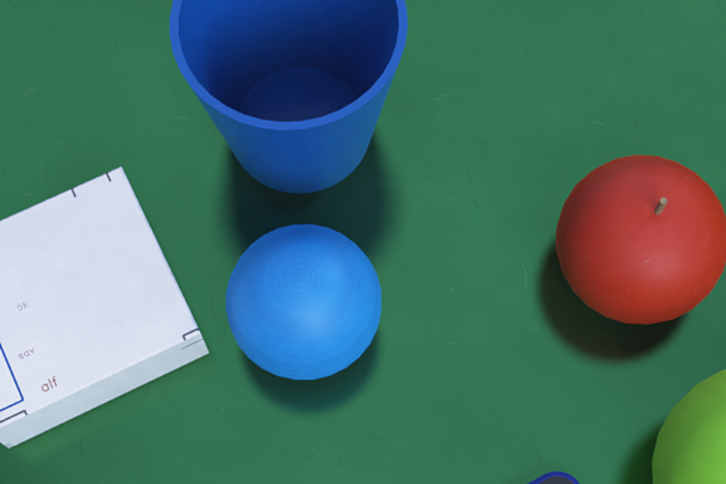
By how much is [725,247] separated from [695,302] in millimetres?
22

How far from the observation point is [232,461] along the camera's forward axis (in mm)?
486

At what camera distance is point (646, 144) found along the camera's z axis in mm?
529

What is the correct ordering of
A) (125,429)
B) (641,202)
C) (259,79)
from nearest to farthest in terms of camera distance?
(641,202)
(125,429)
(259,79)

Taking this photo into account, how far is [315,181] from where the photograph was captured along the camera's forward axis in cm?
50.7

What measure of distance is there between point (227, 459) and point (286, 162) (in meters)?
0.113

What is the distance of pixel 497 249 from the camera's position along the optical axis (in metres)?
0.514

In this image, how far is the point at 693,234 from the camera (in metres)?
0.457

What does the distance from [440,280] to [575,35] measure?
122mm

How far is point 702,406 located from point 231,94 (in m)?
0.217

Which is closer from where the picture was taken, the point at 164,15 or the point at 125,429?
the point at 125,429

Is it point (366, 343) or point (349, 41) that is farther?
point (349, 41)

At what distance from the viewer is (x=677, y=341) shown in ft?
1.644

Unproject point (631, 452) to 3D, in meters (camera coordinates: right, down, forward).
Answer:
(0.100, 0.078, 0.487)

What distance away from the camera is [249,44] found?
0.513m

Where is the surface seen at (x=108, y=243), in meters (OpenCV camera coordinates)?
(-0.094, 0.000, 0.484)

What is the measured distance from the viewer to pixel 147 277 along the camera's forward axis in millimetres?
479
